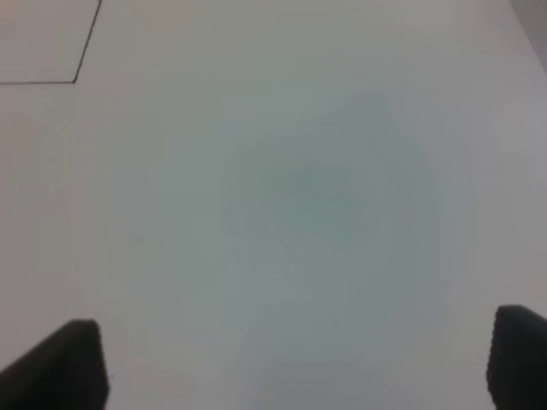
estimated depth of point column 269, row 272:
37cm
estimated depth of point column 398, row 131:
46cm
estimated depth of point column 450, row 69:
52cm
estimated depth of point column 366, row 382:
32cm
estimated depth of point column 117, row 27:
57cm
